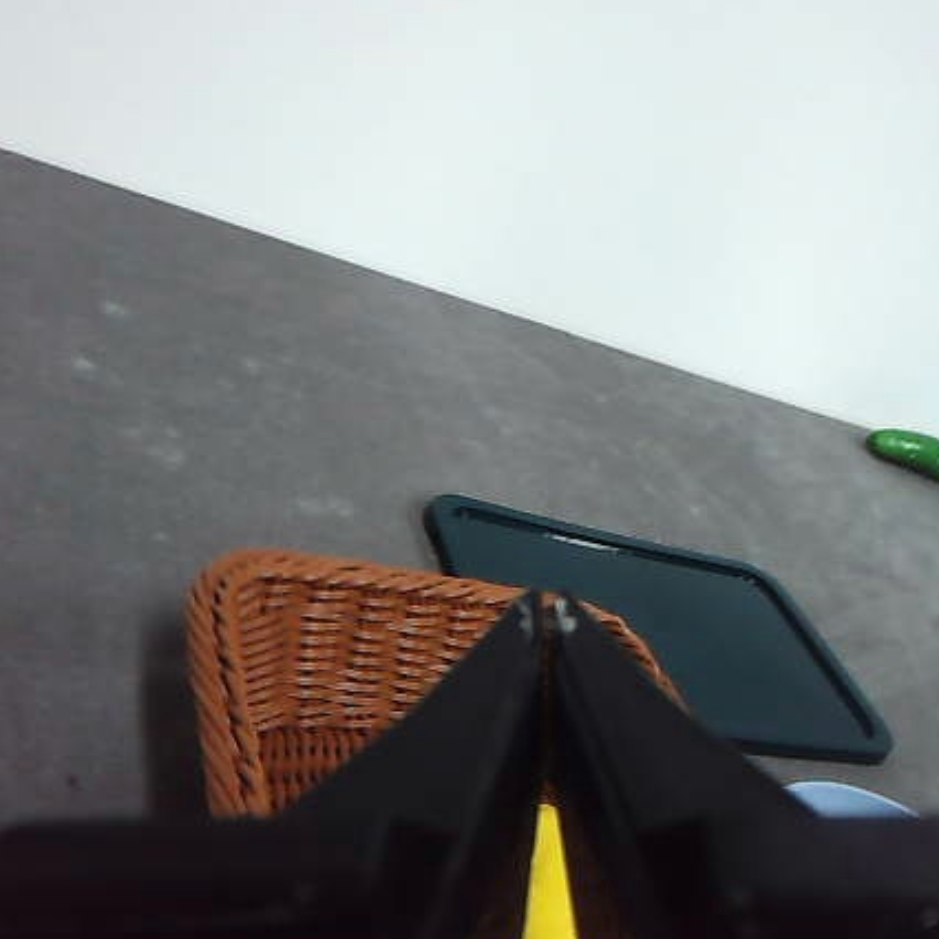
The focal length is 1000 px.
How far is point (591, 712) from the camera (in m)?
0.096
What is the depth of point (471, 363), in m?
0.780
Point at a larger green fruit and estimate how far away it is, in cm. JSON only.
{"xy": [915, 451], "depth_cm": 112.6}
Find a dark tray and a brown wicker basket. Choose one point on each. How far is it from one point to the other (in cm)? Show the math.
Dark tray: pixel (730, 635), depth ~ 60.2 cm
Brown wicker basket: pixel (317, 650), depth ~ 37.1 cm
Gap in the image plane ~ 20.0 cm
Depth gap = 60.2 - 37.1 = 23.1 cm
Straight-line distance = sqrt(gap in the image plane**2 + depth gap**2) = sqrt(20.0**2 + 23.1**2) = 30.6 cm
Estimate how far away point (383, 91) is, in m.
0.779
